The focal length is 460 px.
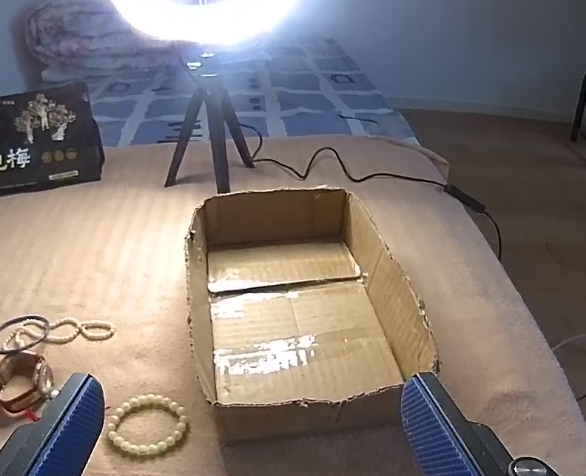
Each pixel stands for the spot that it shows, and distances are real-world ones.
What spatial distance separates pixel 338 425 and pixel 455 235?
1.063 feet

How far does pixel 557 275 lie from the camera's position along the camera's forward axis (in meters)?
0.99

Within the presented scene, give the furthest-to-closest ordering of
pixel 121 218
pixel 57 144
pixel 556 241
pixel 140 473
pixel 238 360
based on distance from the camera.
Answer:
pixel 556 241
pixel 57 144
pixel 121 218
pixel 238 360
pixel 140 473

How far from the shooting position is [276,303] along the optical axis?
42.7cm

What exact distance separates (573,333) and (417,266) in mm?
601

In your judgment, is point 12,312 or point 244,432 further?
point 12,312

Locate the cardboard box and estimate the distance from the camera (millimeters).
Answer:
(381, 283), 414 millimeters

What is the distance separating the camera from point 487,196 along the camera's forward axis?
4.238ft

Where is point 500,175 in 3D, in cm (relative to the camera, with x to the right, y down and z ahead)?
(69.5, -21.0, 140.1)

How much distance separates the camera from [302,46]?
4.815 ft

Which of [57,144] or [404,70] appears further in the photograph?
[404,70]

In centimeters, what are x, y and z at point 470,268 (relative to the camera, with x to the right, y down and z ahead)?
(20.4, 3.3, 49.4)

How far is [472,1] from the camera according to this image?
1597 mm

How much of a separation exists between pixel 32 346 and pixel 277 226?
28.3 centimetres

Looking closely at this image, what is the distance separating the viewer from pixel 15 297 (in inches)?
16.76

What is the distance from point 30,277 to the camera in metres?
0.46

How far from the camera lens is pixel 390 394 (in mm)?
288

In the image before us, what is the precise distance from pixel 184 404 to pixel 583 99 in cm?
195.5
